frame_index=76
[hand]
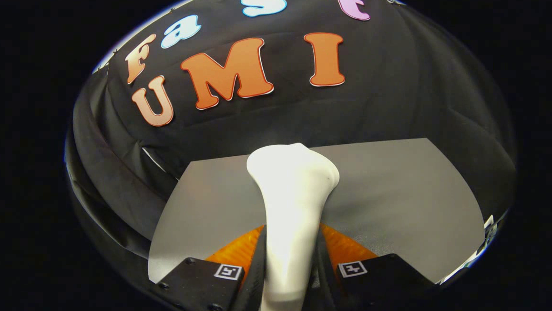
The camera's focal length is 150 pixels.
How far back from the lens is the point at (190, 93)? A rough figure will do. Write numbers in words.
Fifty-seven centimetres
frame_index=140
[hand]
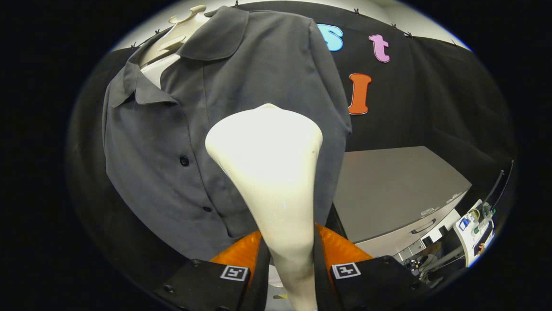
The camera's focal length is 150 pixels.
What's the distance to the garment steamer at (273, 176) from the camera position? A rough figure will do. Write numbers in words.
Eleven centimetres
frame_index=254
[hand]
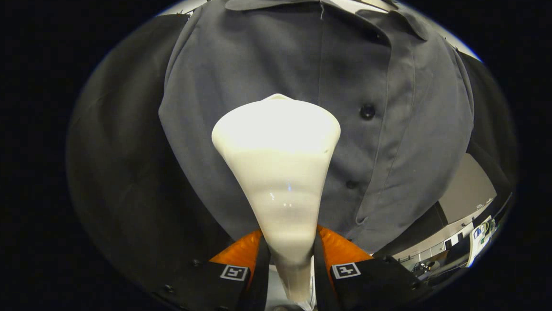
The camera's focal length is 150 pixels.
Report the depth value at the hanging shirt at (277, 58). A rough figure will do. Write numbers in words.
Eleven centimetres
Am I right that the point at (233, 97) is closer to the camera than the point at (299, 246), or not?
No
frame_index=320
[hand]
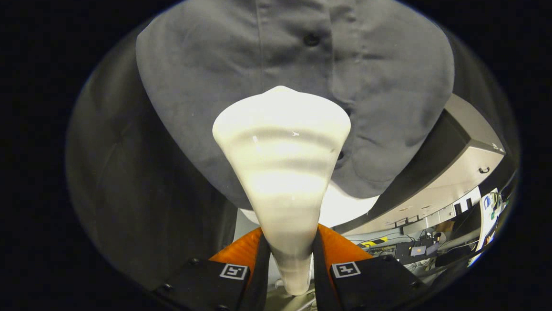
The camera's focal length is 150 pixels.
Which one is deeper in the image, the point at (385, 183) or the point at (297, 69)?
The point at (385, 183)
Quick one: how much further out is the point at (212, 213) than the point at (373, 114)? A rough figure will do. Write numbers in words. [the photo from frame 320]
Eighty-four centimetres
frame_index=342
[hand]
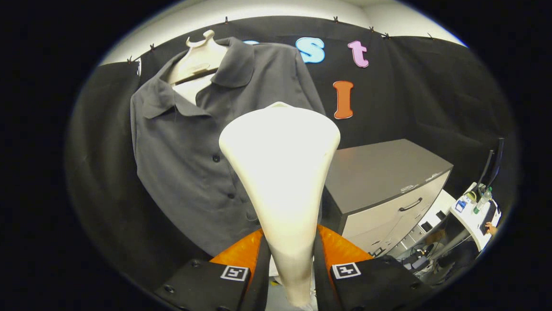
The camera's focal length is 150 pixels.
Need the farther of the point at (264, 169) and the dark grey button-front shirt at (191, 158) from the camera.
The dark grey button-front shirt at (191, 158)
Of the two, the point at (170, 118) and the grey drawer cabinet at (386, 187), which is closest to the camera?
The point at (170, 118)
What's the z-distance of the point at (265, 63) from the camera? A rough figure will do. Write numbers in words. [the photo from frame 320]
Fourteen centimetres
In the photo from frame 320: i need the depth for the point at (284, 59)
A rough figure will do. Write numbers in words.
Thirteen centimetres
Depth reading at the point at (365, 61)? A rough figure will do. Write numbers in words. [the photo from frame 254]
Ten centimetres
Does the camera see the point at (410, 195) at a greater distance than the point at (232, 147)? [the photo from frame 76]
No
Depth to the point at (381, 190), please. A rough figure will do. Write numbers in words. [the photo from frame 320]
Twenty-six centimetres
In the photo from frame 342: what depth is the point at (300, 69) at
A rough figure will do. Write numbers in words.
Twenty-six centimetres
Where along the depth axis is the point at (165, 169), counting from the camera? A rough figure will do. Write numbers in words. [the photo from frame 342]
Twenty-seven centimetres
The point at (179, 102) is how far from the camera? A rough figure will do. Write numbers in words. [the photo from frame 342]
Twenty-three centimetres
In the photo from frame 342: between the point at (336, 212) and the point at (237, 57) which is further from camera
The point at (336, 212)
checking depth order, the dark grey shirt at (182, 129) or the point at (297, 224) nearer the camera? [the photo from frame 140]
The point at (297, 224)
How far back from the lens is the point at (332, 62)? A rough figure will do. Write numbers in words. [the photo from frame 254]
Eleven centimetres
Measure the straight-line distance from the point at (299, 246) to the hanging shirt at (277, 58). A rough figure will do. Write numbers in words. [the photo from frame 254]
Eighteen centimetres
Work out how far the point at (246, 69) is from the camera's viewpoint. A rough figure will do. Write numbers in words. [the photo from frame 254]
Thirteen centimetres
